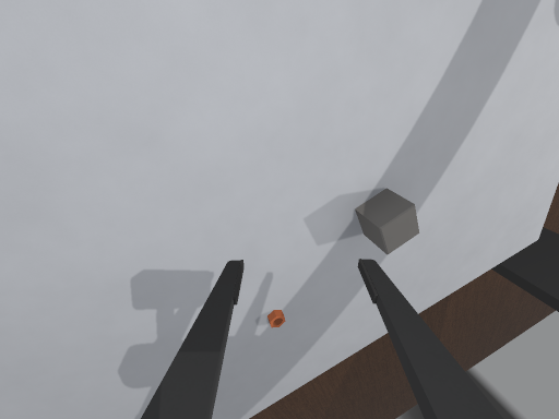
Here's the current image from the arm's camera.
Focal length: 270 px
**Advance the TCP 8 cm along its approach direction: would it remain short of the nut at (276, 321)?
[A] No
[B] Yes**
B

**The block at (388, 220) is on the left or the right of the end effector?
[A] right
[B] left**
A

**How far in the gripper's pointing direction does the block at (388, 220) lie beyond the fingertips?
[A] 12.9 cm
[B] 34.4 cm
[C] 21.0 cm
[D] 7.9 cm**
A

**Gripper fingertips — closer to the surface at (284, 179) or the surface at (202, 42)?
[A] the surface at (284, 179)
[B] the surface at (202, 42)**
A

